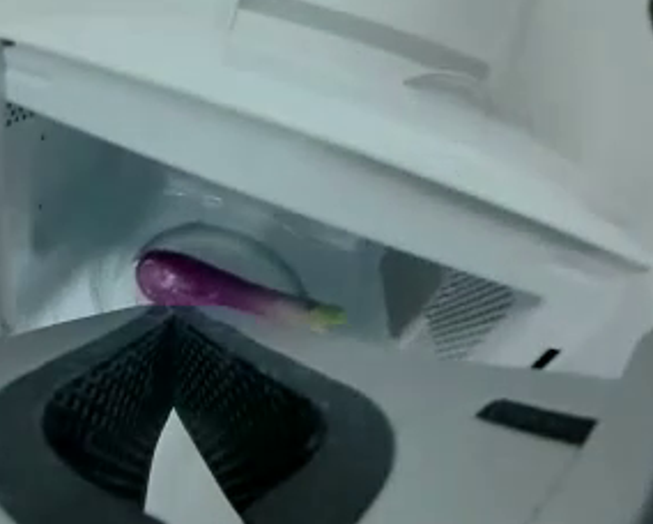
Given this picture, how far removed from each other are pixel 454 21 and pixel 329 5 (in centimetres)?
14.2

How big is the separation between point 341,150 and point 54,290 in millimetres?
244

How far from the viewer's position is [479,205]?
0.450 ft

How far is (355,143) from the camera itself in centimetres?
12.2

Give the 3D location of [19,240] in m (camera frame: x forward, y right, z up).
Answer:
(0.172, -0.195, 0.000)

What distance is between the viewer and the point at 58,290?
22.6 cm

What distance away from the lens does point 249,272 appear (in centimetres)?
35.2

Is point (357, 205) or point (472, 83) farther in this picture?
point (472, 83)

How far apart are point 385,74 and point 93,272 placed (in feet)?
1.235

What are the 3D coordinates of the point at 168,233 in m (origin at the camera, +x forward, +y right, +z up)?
(0.337, -0.157, 0.023)

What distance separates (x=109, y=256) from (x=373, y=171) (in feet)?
0.835

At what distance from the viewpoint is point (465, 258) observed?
151 millimetres

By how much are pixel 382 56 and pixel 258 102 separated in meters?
0.316

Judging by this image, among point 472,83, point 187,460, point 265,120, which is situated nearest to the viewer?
point 265,120

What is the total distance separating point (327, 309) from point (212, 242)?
0.137m

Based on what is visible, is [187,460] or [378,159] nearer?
[378,159]

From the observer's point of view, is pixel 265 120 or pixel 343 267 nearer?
pixel 265 120

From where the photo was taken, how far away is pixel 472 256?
149 mm

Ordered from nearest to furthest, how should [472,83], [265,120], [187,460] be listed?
[265,120], [187,460], [472,83]

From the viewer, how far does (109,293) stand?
255 mm

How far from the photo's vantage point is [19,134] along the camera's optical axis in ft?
0.417

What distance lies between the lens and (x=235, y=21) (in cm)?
33.2

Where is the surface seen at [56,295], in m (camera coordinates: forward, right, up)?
(0.224, -0.200, -0.041)
